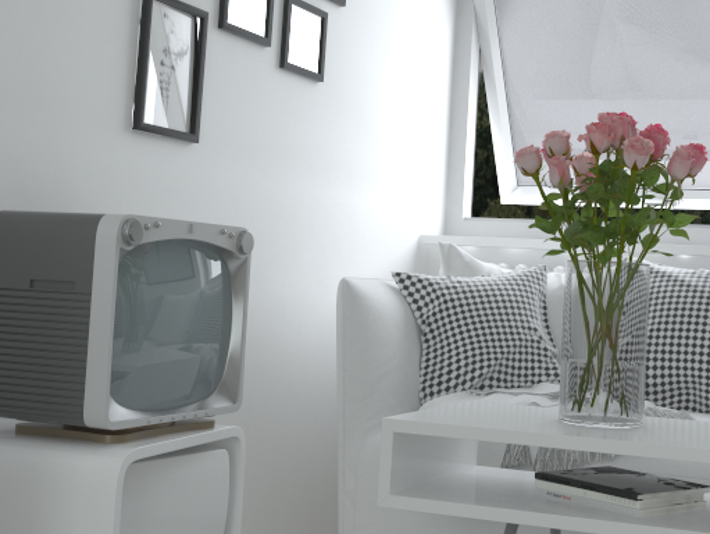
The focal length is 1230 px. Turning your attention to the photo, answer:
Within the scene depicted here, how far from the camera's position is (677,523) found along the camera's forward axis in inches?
82.1

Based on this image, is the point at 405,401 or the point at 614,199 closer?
the point at 614,199

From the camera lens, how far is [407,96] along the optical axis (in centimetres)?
396

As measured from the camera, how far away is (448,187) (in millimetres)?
4291

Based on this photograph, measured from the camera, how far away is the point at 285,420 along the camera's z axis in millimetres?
3349

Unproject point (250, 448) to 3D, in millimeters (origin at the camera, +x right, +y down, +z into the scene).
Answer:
(-261, 459, 3197)

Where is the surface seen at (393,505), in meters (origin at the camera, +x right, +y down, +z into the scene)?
(0.07, 0.43, 2.26)

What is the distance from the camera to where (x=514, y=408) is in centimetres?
256

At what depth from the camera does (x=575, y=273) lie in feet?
7.56

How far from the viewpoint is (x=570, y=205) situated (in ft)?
7.41

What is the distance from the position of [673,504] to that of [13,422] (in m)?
1.19

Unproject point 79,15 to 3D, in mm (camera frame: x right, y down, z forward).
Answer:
(-548, -503, 2515)

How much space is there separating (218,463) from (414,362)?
3.34 ft

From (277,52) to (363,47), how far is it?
0.51 meters

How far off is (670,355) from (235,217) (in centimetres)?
120

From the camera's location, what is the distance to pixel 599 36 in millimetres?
4163

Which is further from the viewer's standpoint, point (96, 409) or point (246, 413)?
point (246, 413)

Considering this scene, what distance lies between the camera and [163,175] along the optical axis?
9.18 feet

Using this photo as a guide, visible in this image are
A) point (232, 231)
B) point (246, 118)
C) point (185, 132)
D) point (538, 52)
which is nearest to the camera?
point (232, 231)

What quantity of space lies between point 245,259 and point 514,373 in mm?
1162

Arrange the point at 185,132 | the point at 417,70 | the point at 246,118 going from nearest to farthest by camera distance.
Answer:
the point at 185,132
the point at 246,118
the point at 417,70

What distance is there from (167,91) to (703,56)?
2.05 m

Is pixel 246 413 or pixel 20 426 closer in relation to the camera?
pixel 20 426
